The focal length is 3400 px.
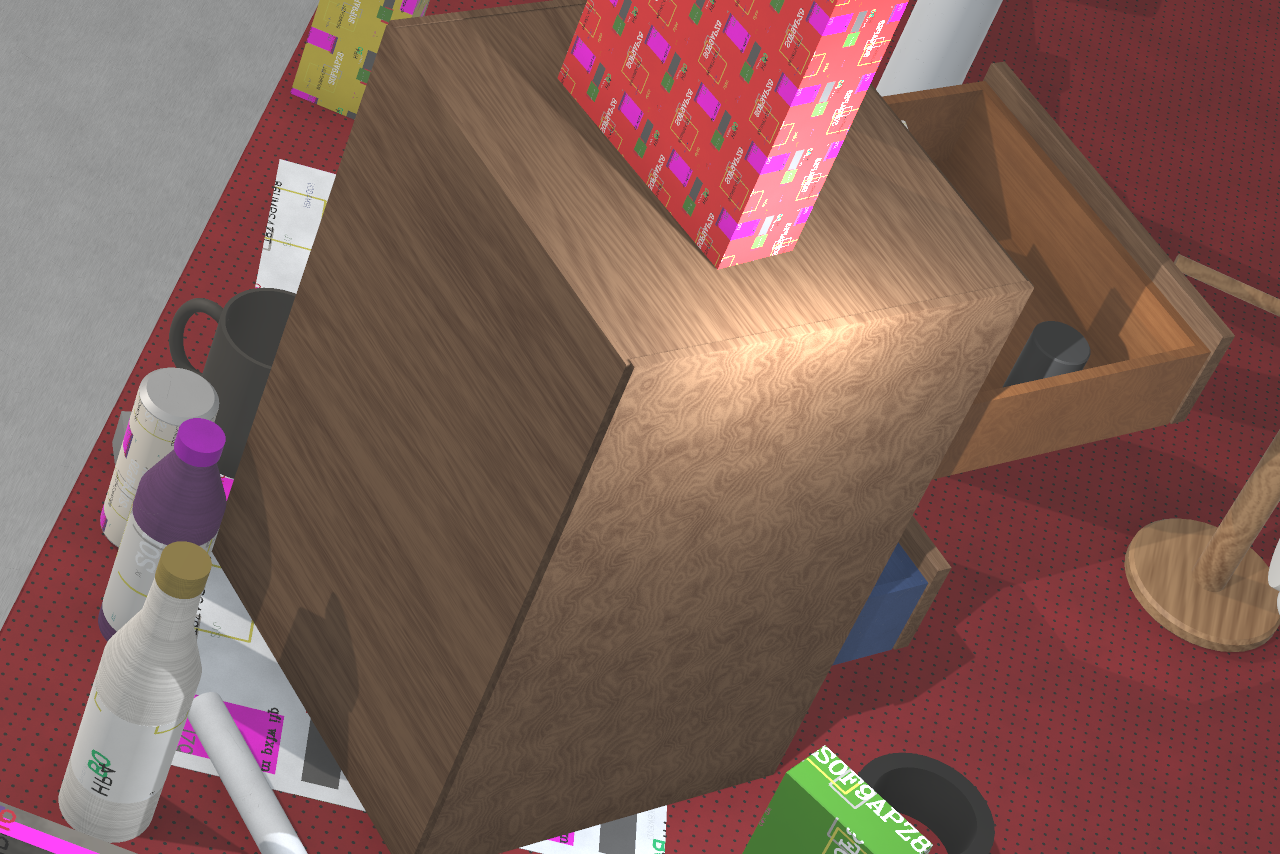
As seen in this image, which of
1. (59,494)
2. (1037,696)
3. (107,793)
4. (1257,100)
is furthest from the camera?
(59,494)

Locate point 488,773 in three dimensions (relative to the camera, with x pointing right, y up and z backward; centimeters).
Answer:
(-9.4, -21.5, -211.4)

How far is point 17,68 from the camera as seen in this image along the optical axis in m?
3.73

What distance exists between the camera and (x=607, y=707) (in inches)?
83.89

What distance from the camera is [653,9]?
193.0cm

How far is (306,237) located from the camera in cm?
256.3

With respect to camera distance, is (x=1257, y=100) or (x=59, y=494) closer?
(x=1257, y=100)

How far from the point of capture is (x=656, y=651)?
83.06 inches

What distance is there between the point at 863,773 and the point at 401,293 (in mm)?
494

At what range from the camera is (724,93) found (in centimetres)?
189.8

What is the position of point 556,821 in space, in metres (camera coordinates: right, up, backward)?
(-0.054, -0.256, -2.210)

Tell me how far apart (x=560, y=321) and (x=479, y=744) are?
1.029ft

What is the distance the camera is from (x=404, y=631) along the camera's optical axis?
2.11 meters

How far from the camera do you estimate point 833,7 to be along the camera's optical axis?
5.939 feet

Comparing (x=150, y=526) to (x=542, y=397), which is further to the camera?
(x=150, y=526)

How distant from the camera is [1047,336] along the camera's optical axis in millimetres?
2193

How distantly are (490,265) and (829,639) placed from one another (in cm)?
41.0

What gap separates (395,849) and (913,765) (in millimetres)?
370

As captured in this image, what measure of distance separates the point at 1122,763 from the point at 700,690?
41.0 centimetres

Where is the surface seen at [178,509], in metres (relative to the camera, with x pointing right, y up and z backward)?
(-0.289, -0.052, -2.134)

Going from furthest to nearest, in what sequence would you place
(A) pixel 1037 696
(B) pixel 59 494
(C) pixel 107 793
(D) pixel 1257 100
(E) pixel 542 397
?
1. (B) pixel 59 494
2. (D) pixel 1257 100
3. (A) pixel 1037 696
4. (C) pixel 107 793
5. (E) pixel 542 397

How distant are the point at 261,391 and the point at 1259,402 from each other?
35.55 inches

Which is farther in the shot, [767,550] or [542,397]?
[767,550]
